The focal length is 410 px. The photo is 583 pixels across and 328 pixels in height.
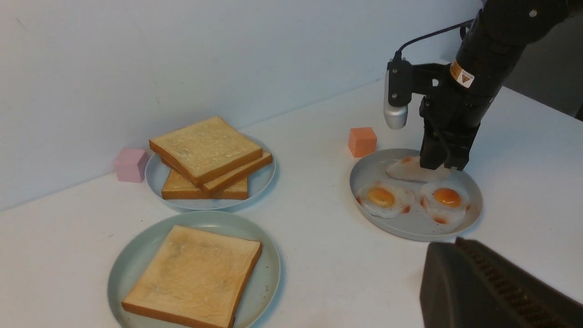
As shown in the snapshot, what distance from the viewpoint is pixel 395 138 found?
2.336 ft

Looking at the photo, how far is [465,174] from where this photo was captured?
1.998ft

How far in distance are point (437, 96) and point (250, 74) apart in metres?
0.317

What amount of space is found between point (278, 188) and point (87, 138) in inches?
10.77

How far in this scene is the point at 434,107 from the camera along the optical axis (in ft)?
1.535

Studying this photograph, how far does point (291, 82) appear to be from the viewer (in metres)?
0.726

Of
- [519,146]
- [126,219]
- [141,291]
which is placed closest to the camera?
[141,291]

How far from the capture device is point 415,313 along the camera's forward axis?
0.460m

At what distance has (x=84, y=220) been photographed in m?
0.536

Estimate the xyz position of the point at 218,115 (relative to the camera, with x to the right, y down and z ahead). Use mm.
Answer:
(-125, -88, 678)

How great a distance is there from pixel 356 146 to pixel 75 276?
1.383 feet

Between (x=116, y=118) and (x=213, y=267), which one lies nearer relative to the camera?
(x=213, y=267)

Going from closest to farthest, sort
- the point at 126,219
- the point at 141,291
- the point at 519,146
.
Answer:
1. the point at 141,291
2. the point at 126,219
3. the point at 519,146

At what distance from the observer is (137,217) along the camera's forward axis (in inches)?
21.46

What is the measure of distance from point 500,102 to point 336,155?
395 mm

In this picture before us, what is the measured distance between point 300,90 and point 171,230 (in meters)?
0.362

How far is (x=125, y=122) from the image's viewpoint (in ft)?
1.932

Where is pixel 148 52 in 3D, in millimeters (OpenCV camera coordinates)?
(-196, -156, 551)

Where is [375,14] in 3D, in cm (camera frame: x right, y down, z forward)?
(14.8, -28.2, 75.1)

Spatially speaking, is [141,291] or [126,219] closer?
[141,291]

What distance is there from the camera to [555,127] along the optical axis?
76.8 cm

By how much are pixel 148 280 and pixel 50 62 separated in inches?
11.24

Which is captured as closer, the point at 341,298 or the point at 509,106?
the point at 341,298
